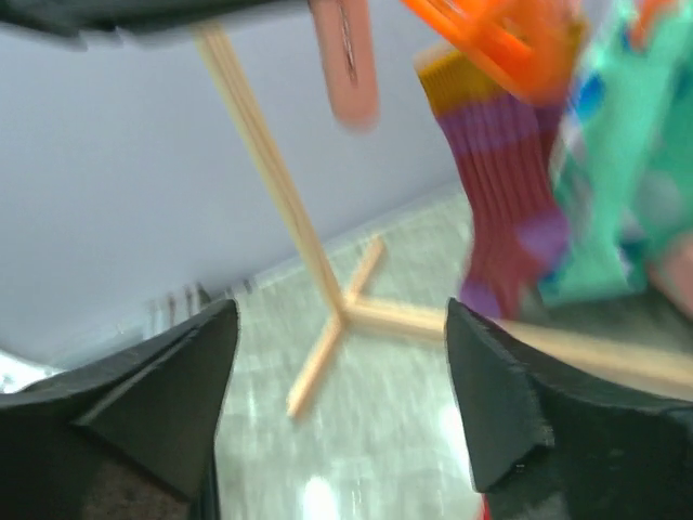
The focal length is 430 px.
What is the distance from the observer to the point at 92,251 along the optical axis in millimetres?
593

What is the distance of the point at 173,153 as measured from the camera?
21.45 inches

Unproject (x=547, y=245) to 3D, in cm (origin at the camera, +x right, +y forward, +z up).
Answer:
(17.5, 38.5, 1.1)

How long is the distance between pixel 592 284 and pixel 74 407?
425 millimetres

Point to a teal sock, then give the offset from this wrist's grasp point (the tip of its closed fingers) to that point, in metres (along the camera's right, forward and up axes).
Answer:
(607, 194), offset (0.217, 0.203, 0.072)

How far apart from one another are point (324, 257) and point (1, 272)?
1.492ft

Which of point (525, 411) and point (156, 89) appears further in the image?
point (156, 89)

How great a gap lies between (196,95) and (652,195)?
0.49 meters

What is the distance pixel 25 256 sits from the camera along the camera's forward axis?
56.8cm

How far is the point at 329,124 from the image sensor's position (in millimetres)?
586

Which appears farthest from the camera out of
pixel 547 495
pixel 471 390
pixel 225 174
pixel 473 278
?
pixel 225 174

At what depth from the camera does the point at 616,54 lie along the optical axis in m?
0.30

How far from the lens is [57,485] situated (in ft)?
0.21

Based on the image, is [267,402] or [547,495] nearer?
[547,495]

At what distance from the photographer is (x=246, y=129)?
1.142 feet

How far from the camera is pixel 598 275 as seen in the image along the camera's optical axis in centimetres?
38.7

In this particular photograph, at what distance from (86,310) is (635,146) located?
72.3 cm

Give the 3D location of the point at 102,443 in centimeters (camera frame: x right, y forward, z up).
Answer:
(-4.3, 7.1, -3.1)

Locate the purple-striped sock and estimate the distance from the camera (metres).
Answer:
(504, 206), 0.367 metres
